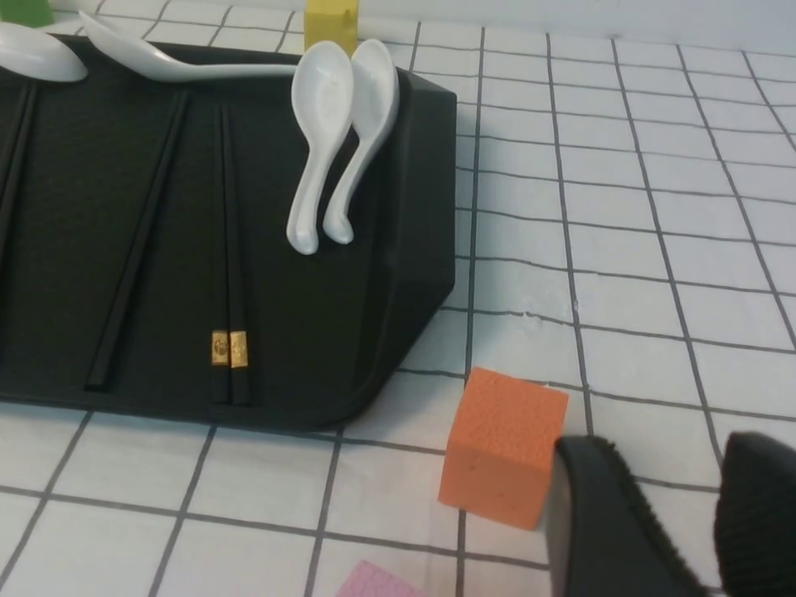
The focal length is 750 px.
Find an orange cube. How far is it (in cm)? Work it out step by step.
Location: (502, 444)
Endpoints: (482, 517), (522, 379)
Span in pixels = sqrt((522 - 482)^2 + (517 - 379)^2) = 144 px
Physical span: about 5.0 cm
Distance from the camera = focal length * physical span / span in pixels = 750 * 5.0 / 144 = 26.0 cm
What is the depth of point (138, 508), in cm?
26.5
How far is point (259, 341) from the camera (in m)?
0.321
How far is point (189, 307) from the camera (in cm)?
33.4
